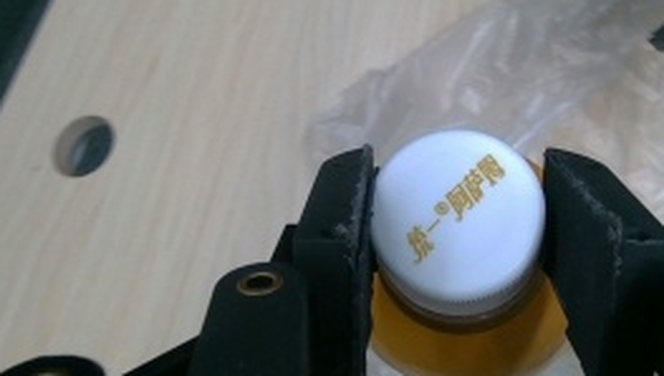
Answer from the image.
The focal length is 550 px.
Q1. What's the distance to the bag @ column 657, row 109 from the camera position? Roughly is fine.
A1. 33 centimetres

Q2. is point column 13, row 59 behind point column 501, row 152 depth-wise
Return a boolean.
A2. true

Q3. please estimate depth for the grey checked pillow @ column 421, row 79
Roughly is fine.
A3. no grey checked pillow in view

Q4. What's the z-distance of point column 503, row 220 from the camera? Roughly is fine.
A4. 9 centimetres

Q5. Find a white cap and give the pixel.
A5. column 458, row 218

